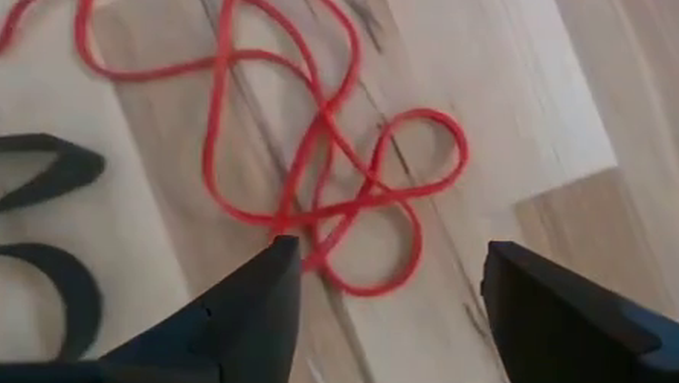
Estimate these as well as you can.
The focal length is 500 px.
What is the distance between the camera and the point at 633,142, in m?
Depth: 0.134m.
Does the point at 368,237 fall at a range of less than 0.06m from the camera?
No.
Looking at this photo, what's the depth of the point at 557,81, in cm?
13.6cm, roughly.
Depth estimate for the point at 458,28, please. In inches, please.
Maybe 5.4in.
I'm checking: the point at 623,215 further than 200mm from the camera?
No.
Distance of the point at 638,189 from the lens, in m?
0.135m, roughly.
